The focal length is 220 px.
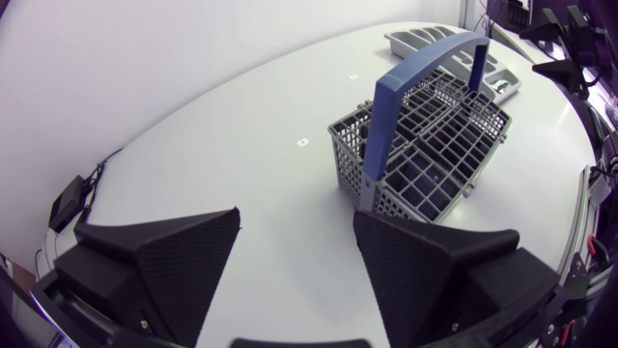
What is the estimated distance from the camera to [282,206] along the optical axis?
1.047ft

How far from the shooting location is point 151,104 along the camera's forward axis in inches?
20.99

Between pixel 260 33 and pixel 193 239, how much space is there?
654mm

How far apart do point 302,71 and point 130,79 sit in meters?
0.494

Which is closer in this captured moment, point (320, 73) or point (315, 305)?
point (315, 305)

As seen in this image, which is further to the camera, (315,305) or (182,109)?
(182,109)

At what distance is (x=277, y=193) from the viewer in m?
0.335

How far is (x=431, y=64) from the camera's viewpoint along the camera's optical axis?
119 millimetres

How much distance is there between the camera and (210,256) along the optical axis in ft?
0.252

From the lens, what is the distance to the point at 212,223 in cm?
7.9

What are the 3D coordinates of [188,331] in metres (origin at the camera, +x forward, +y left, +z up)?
(0.053, 0.040, -0.063)

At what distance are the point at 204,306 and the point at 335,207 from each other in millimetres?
250

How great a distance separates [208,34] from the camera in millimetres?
501

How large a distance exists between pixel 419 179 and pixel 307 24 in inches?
25.60

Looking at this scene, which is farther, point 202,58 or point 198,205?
point 202,58

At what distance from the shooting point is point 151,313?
3.7 centimetres

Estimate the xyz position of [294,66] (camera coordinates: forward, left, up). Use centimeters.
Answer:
(58.7, 1.7, 26.0)
